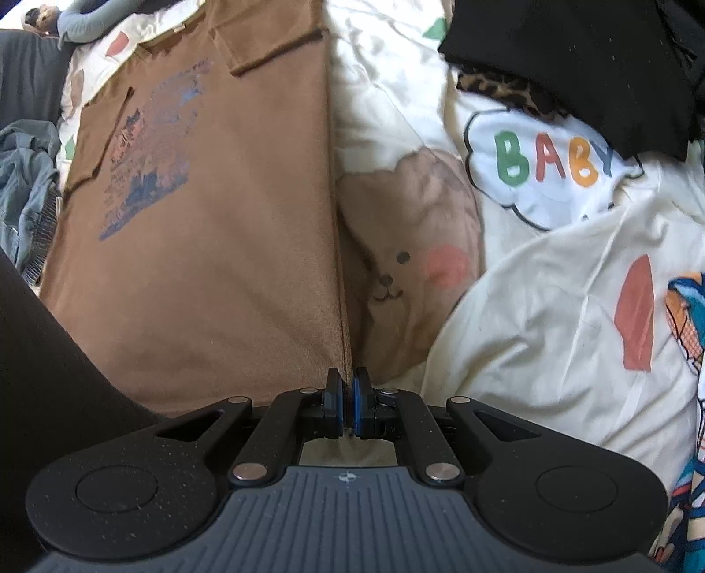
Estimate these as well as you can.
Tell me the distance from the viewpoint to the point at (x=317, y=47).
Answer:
Depth: 285 mm.
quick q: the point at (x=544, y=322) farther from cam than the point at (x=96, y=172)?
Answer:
no
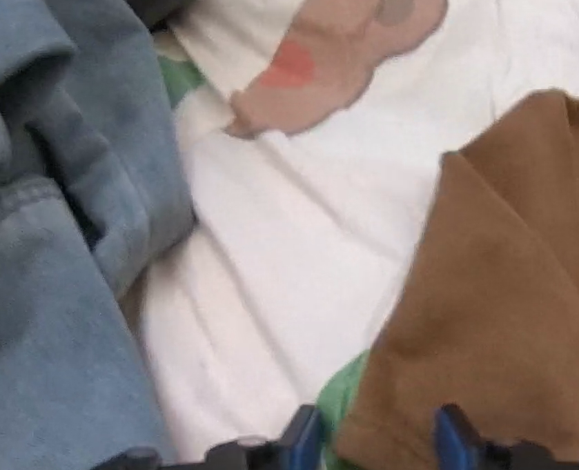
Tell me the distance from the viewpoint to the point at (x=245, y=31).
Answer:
Depth: 267 mm.
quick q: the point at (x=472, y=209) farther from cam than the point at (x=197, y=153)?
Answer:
no
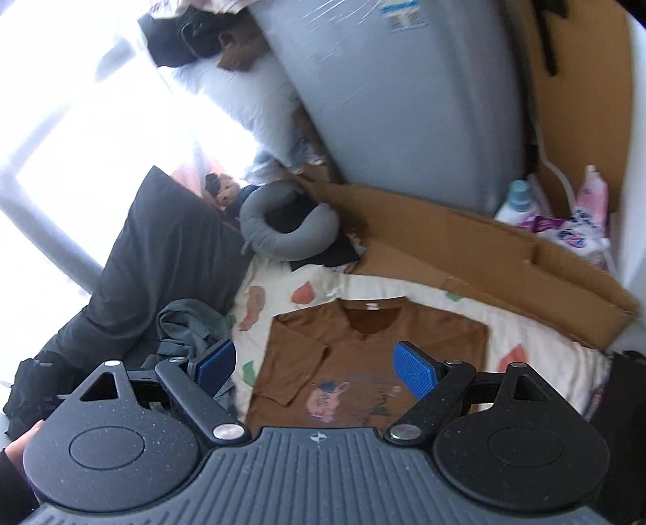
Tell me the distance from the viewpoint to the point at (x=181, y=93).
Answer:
Depth: 748 mm.
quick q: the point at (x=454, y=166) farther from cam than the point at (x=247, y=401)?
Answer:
no
